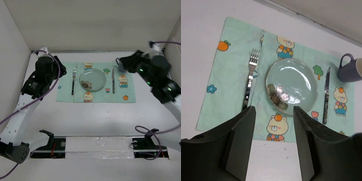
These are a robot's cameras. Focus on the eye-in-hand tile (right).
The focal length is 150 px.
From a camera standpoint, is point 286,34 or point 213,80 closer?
point 213,80

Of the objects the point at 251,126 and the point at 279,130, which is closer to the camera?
the point at 251,126

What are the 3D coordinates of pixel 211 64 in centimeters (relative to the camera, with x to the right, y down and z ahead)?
(-17.2, -7.4, 43.4)

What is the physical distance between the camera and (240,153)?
9.5cm

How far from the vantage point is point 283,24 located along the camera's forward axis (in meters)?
0.554

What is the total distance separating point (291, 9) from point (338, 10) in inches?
7.08

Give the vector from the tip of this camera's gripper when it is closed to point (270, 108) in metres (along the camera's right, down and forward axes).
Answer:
(-0.006, 0.040, 0.320)

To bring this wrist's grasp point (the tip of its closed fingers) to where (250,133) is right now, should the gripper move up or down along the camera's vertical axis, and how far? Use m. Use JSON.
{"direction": "down", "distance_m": 0.019}

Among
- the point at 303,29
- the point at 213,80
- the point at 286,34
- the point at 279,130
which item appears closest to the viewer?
the point at 213,80

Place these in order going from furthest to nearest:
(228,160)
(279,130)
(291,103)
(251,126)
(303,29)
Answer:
(303,29), (291,103), (279,130), (251,126), (228,160)

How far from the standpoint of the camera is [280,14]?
1.827 feet

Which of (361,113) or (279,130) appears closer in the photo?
(279,130)

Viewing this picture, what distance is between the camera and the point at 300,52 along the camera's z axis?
1.820ft

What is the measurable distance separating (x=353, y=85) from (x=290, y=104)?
0.326 meters

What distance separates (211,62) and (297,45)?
1.019 ft

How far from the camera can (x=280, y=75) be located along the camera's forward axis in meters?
0.502

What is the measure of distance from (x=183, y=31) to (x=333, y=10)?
52.8cm

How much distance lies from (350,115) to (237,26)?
21.40 inches

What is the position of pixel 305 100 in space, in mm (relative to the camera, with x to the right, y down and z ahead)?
(121, 35, 516)

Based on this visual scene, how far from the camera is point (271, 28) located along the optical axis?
0.530 m

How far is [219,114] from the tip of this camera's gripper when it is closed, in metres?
0.308

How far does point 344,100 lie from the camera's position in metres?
0.587

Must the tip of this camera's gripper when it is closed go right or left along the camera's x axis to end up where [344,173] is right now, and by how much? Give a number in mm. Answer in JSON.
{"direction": "right", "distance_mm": 20}

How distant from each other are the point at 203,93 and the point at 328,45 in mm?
514

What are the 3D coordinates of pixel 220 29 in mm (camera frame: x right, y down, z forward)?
(-156, -186, 463)

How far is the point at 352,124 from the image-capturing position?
581 millimetres

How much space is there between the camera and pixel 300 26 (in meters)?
0.581
